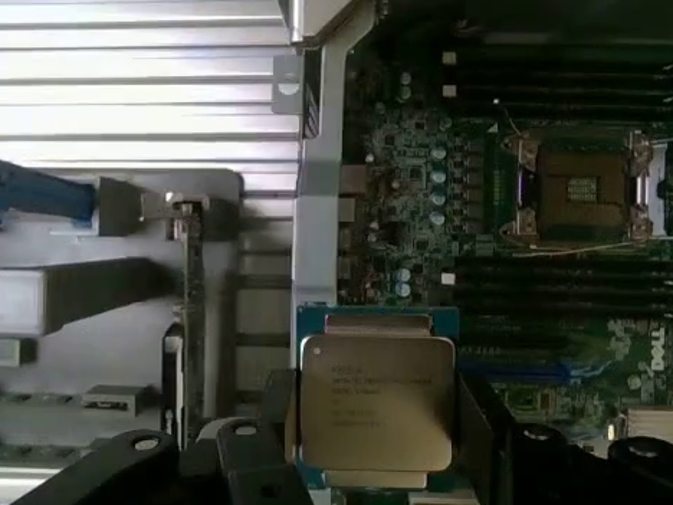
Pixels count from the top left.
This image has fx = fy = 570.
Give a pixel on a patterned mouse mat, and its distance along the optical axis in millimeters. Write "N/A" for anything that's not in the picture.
N/A
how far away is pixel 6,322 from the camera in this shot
248 mm.
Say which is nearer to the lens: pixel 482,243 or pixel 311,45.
Pixel 311,45.
